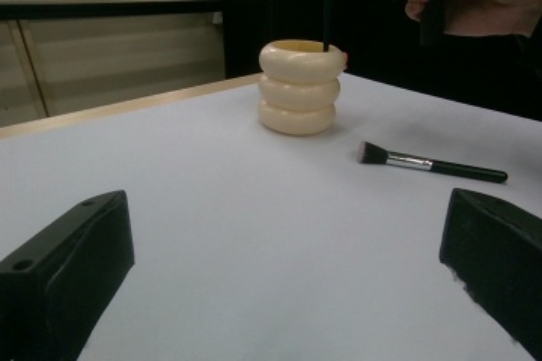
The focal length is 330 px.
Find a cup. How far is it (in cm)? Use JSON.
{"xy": [298, 84], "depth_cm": 37.4}
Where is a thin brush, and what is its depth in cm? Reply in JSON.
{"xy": [374, 154], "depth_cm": 35.2}
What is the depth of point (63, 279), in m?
0.062
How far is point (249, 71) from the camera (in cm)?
155.7
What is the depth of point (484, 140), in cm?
42.3
